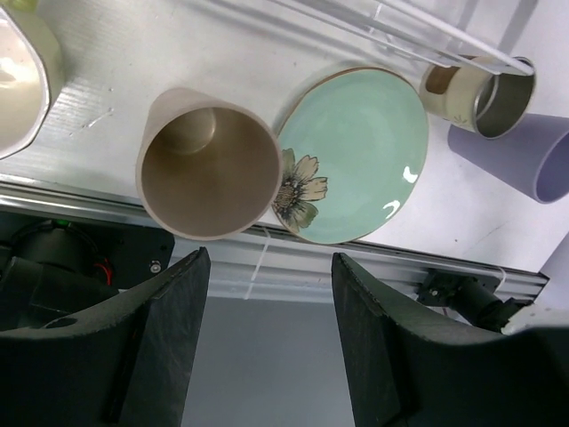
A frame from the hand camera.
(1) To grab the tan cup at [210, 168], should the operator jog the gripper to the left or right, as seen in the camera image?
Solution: left
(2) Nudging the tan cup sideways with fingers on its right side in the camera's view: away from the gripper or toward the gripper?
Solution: away from the gripper
